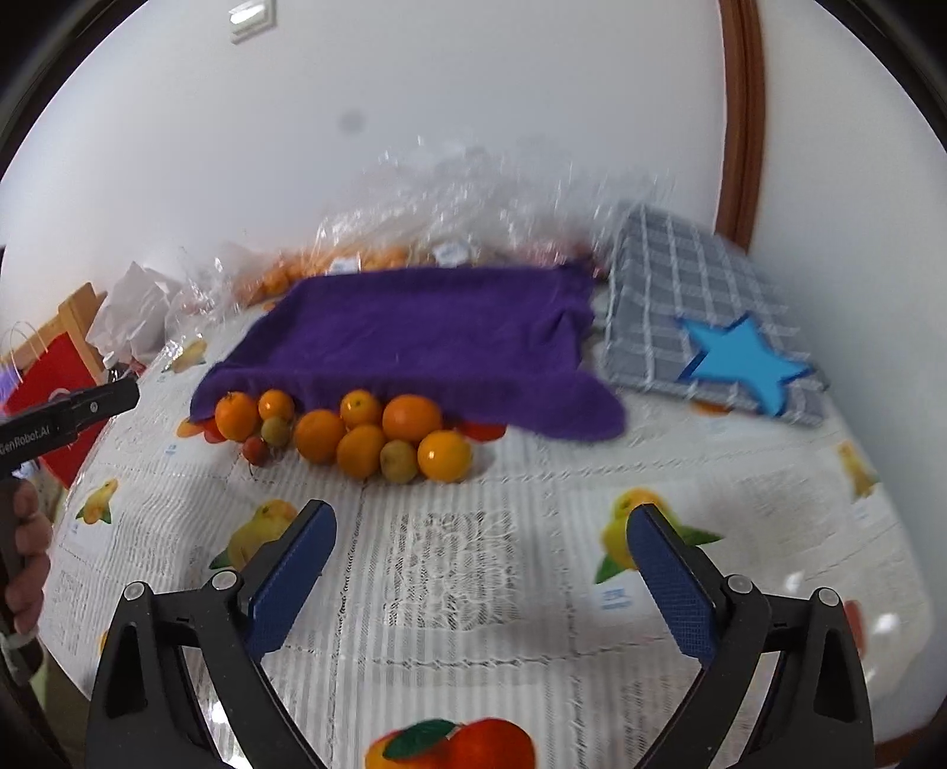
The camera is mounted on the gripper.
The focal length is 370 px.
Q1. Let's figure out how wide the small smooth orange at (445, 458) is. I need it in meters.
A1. Approximately 0.034 meters.

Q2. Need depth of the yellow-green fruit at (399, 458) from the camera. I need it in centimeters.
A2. Close to 22.9 centimeters.

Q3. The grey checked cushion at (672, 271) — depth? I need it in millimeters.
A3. That's 374 millimeters.

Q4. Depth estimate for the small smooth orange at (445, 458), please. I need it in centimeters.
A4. About 22.6 centimeters.

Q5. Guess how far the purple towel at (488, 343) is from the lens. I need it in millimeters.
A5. It's about 345 millimeters away.

